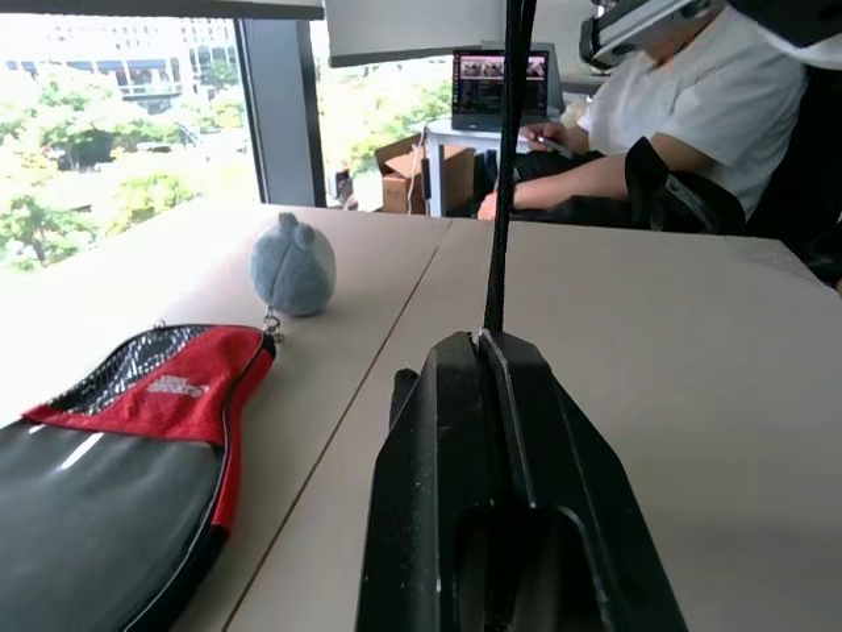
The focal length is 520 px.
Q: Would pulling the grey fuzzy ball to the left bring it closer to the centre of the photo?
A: no
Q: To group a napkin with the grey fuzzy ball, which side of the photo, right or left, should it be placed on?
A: left
